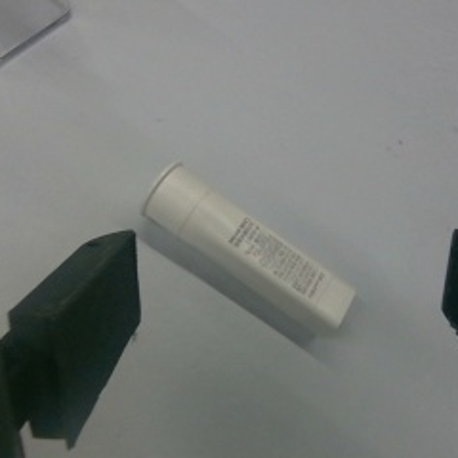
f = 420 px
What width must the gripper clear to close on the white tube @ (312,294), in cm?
My estimate is 2.2cm.
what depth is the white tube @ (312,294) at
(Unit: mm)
I'd say 156mm.
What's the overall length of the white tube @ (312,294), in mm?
Approximately 86mm.
